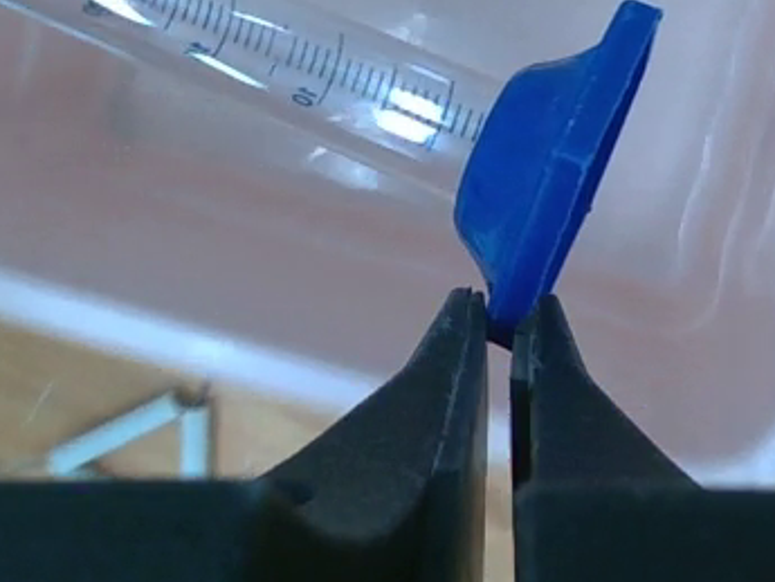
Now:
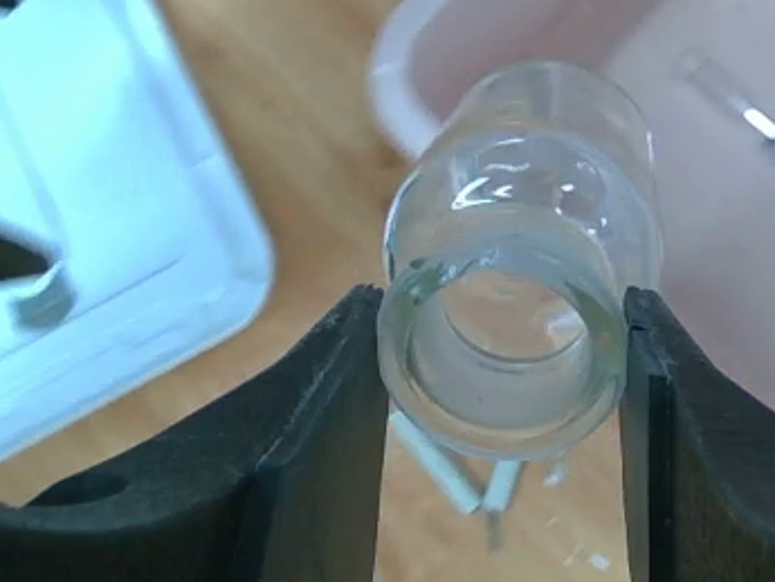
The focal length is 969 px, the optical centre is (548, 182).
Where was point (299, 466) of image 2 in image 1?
on the gripper
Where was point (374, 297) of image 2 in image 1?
on the gripper
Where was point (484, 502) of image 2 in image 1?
hidden
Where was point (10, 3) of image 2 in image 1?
out of view
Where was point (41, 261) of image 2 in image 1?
out of view
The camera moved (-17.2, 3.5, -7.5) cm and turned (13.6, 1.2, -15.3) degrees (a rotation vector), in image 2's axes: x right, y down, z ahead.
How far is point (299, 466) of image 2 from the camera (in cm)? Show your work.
In image 1: it moves with the camera, so can't triangulate
Depth by eye ≈ 8.4 cm
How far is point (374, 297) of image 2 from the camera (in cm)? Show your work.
In image 1: it moves with the camera, so can't triangulate
Depth by eye ≈ 13.6 cm
